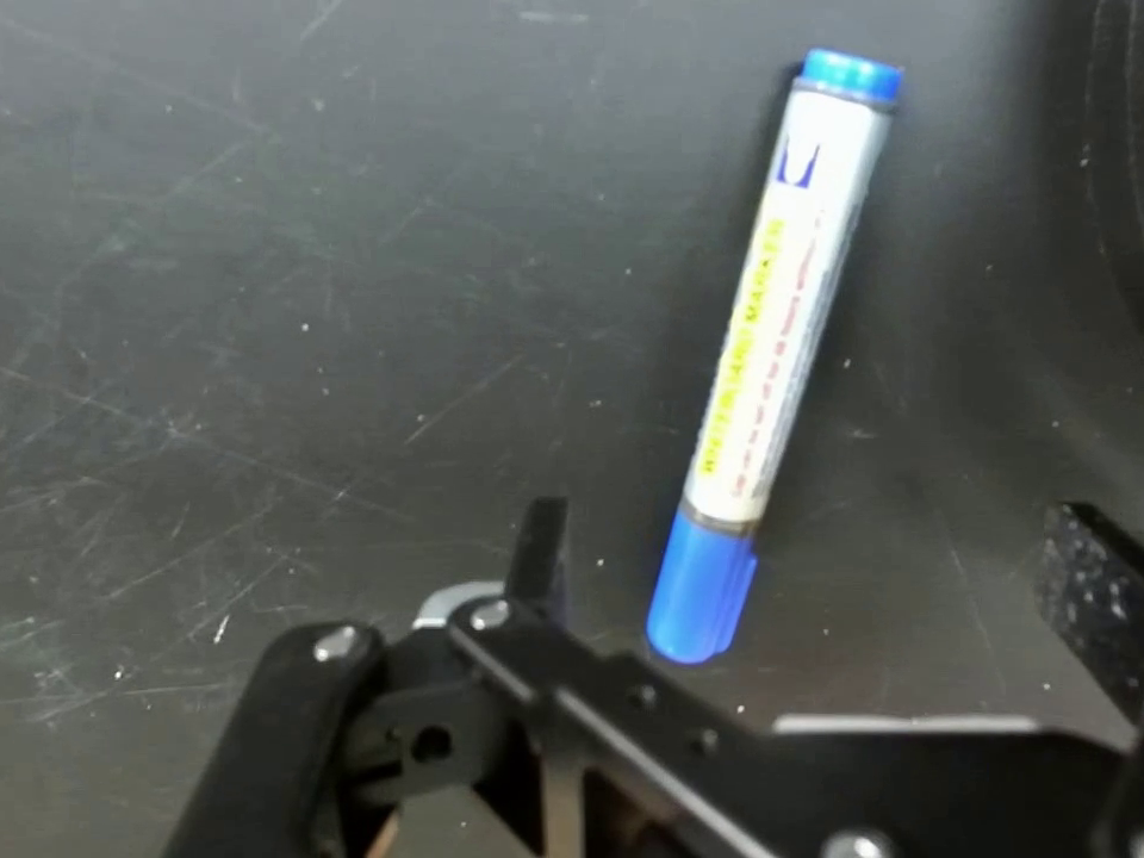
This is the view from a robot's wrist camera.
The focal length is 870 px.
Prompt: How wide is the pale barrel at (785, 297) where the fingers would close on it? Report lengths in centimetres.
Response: 1.8

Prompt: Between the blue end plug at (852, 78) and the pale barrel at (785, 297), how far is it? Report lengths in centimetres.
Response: 3.8

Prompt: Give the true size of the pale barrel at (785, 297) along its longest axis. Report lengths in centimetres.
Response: 12.9

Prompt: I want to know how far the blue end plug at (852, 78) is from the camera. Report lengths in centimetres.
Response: 14.6

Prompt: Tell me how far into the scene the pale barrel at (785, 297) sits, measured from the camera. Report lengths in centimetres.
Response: 16.1

